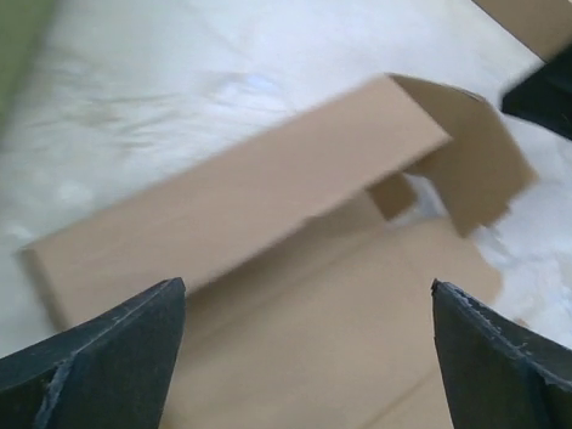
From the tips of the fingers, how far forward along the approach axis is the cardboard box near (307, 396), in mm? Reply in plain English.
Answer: The along-axis distance from the fingertips to the cardboard box near (307, 396) works out to 20 millimetres.
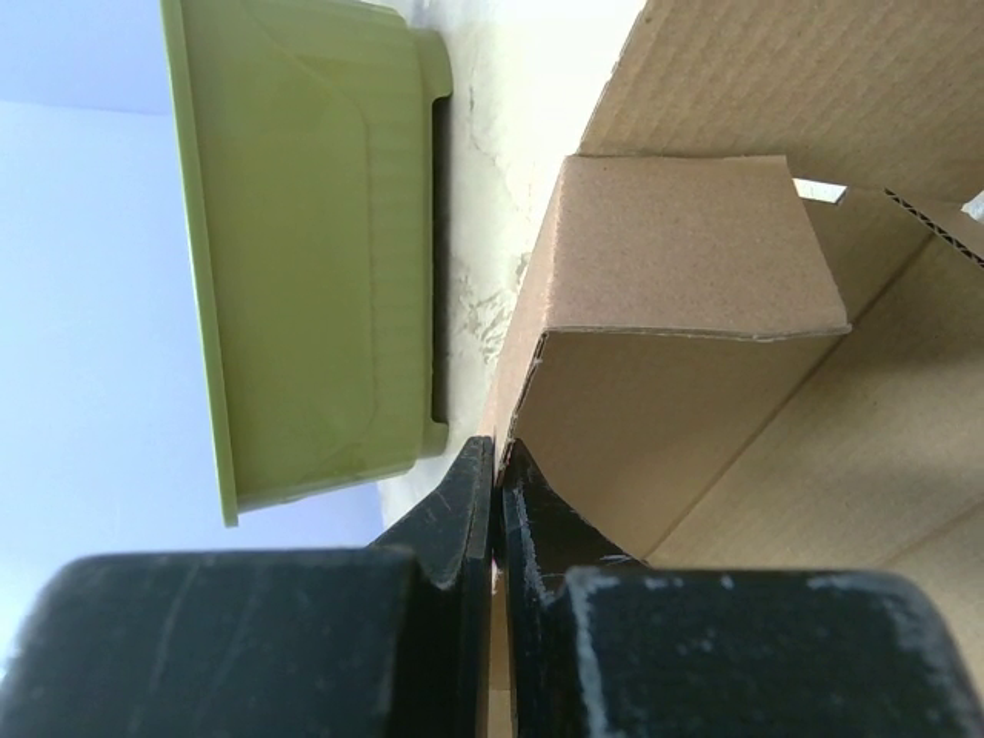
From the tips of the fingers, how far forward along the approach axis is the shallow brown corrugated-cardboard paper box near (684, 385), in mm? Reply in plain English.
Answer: The along-axis distance from the fingertips to the shallow brown corrugated-cardboard paper box near (684, 385) works out to 17 millimetres.
